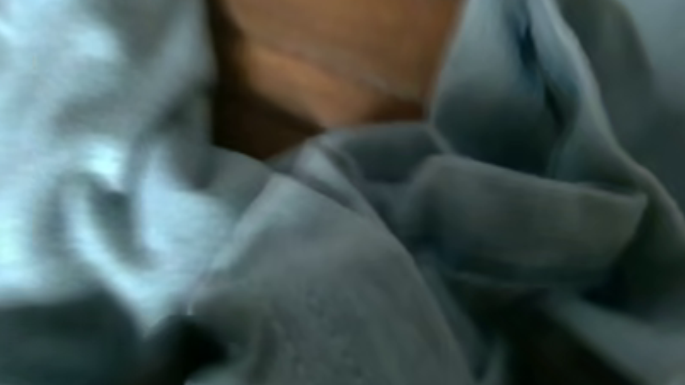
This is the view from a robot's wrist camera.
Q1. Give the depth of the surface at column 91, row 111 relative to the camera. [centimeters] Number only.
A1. 14.0

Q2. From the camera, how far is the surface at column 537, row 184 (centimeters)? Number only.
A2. 10.1

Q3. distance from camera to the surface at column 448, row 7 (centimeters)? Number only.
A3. 11.7

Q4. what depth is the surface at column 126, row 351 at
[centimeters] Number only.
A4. 14.4

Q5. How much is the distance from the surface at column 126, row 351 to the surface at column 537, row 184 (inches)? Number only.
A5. 4.3

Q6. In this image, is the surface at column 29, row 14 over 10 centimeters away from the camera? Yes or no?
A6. Yes.

